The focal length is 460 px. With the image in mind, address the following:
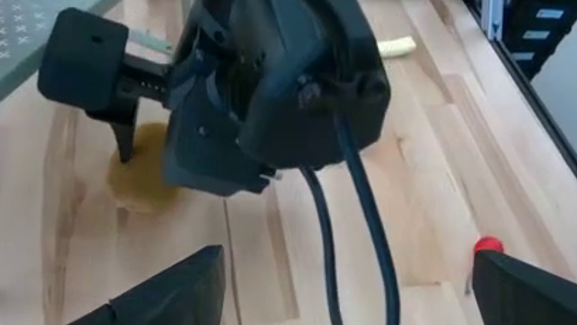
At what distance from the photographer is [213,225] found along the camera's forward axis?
0.371 meters

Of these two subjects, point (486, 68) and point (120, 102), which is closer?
point (120, 102)

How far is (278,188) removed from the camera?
1.315ft

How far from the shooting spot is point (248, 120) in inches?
7.36

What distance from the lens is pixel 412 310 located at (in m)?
0.346

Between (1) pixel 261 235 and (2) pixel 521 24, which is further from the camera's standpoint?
(2) pixel 521 24

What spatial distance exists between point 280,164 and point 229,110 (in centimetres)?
6.2

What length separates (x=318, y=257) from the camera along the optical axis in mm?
364

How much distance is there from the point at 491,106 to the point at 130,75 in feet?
1.297

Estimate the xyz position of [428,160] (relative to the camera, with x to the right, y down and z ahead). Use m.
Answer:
(0.138, -0.002, 0.444)

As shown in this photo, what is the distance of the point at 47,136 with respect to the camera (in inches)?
15.91

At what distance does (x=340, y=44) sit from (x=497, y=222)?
12.38 inches

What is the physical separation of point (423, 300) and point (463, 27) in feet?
1.300

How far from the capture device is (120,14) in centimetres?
51.5

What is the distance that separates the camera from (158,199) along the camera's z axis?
1.143ft

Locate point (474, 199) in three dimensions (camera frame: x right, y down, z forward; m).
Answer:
(0.176, 0.035, 0.421)

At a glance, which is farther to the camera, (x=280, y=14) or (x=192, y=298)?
(x=280, y=14)

